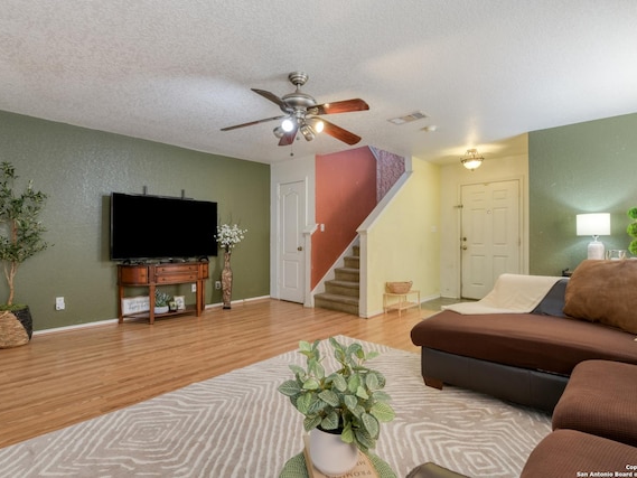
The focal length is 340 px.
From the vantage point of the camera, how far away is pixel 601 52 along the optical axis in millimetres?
2496

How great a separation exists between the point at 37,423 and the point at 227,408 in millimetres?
1133

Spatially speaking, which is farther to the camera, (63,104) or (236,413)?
(63,104)

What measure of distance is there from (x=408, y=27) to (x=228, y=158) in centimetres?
406

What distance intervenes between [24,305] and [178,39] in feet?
11.1

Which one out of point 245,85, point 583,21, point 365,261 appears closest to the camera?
point 583,21

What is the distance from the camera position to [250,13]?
2056 millimetres

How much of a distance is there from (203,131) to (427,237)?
423 centimetres

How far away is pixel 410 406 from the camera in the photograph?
230 cm

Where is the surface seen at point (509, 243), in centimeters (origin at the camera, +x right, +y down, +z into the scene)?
(330, 8, 586)

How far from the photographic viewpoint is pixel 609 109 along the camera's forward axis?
3649 mm

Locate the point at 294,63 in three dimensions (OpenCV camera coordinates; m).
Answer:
(-0.18, -1.37, 2.62)

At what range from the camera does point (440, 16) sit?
2.10 metres

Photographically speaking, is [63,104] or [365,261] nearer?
[63,104]

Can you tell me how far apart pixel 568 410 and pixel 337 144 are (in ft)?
14.2

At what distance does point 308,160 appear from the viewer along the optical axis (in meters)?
5.76

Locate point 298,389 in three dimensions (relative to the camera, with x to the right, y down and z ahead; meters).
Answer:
(-0.07, 0.48, 1.09)

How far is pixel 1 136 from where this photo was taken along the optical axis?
361cm

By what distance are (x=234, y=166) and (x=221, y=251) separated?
1474 millimetres

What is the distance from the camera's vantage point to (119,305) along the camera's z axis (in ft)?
14.6

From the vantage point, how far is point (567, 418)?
1.37m

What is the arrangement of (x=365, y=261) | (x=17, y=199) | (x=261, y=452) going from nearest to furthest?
(x=261, y=452) < (x=17, y=199) < (x=365, y=261)
